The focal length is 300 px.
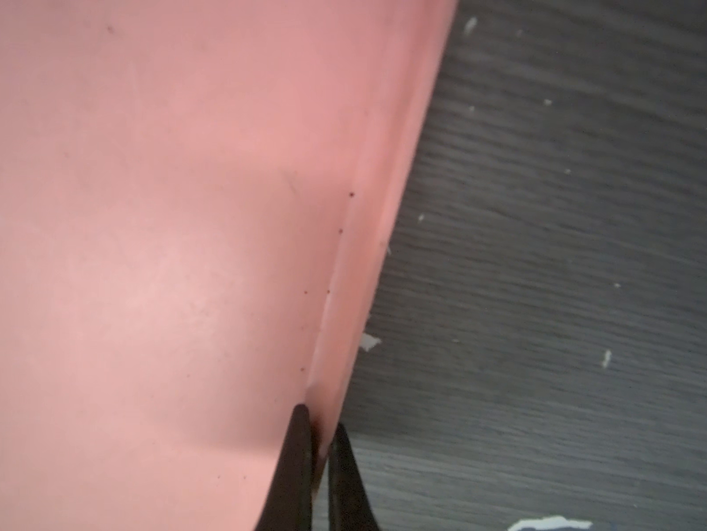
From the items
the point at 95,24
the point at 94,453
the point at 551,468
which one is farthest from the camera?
the point at 551,468

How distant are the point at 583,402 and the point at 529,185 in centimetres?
7.3

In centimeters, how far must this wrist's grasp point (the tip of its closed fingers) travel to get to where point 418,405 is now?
3.0

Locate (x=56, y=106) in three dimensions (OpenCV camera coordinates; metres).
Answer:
(-0.068, -0.034, 0.064)

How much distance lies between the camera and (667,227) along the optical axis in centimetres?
8.8

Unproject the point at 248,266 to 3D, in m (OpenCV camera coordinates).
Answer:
(-0.028, 0.000, 0.077)

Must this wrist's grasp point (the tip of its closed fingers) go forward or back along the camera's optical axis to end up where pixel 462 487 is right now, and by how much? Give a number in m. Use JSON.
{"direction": "forward", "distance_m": 0.018}

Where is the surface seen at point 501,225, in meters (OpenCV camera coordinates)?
(0.040, -0.010, 0.084)

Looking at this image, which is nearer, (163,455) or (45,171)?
(45,171)

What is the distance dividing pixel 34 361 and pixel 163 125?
0.248 ft

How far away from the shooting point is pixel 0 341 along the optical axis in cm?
7.8

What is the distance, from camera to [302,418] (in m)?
0.079

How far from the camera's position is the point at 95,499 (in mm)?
95

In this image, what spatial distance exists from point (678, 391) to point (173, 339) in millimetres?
162

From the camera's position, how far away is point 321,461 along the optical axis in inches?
3.02

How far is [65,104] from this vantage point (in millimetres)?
64

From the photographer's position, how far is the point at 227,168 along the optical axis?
2.77 inches

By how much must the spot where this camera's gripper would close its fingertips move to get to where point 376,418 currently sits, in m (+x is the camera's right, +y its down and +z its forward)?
(0.014, -0.003, 0.006)

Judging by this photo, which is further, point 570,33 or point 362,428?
point 362,428

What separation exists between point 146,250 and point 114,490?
0.269 feet

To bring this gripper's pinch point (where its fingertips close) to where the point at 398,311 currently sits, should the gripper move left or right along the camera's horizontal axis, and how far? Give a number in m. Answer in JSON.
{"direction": "right", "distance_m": 0.020}

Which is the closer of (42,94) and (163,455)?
(42,94)

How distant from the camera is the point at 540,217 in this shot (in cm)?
8.4

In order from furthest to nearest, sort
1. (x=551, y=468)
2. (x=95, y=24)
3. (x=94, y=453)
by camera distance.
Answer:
(x=551, y=468)
(x=94, y=453)
(x=95, y=24)

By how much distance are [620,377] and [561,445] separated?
29mm

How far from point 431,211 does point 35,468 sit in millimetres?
147

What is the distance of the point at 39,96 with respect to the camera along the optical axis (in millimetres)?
63
